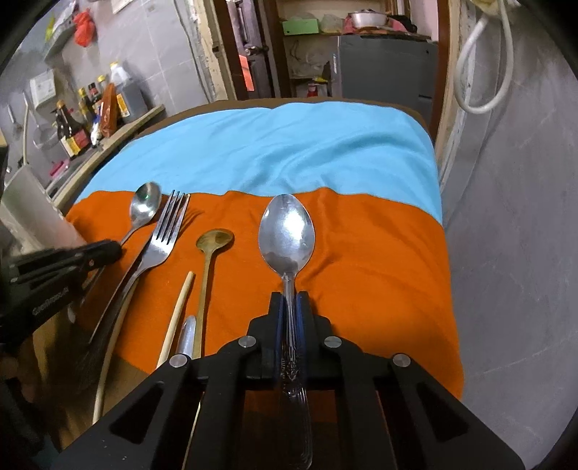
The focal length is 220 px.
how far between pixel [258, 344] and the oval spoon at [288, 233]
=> 3.0 inches
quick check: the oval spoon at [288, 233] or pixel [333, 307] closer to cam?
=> pixel [333, 307]
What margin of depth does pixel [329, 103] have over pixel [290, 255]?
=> 3.5 inches
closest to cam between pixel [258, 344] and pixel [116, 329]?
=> pixel [258, 344]
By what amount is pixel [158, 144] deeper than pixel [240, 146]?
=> 1.5 inches
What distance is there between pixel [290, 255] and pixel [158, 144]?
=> 10.5 inches
